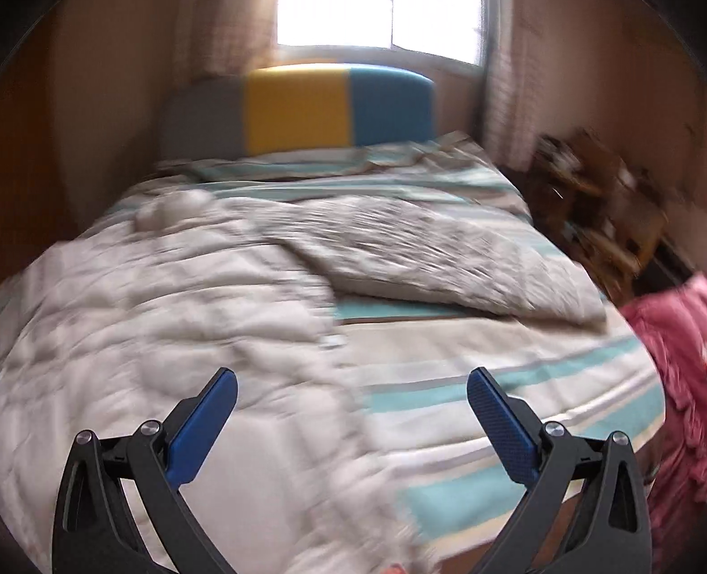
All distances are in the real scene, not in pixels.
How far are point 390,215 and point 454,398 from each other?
0.25 meters

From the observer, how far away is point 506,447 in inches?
2.73

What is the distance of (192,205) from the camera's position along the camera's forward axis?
1.331ft

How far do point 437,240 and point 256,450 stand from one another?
1.017 feet

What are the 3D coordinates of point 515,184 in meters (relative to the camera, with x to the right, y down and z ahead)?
(0.920, -0.585, 1.297)

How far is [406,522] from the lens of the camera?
10.4 centimetres

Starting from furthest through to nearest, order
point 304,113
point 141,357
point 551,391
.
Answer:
point 304,113 > point 551,391 > point 141,357

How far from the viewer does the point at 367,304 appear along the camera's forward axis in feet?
0.98

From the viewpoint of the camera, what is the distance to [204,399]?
8.3 centimetres

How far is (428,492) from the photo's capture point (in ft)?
0.48

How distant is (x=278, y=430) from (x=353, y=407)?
0.170ft

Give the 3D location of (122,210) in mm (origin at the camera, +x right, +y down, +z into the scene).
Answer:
(-682, -233, 580)

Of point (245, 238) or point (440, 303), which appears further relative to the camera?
point (245, 238)

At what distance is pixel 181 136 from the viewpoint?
0.79 meters

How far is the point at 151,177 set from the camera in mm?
777

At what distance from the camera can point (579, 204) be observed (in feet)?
3.75

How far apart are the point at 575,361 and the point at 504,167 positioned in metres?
1.35

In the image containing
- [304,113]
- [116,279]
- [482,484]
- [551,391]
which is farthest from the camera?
[304,113]

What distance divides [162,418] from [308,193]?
1.916 feet

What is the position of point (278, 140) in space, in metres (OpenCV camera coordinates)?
(-0.273, -0.539, 0.888)

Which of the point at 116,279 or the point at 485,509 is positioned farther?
the point at 116,279

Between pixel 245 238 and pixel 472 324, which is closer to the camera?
pixel 472 324

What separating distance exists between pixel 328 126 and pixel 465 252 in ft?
2.73
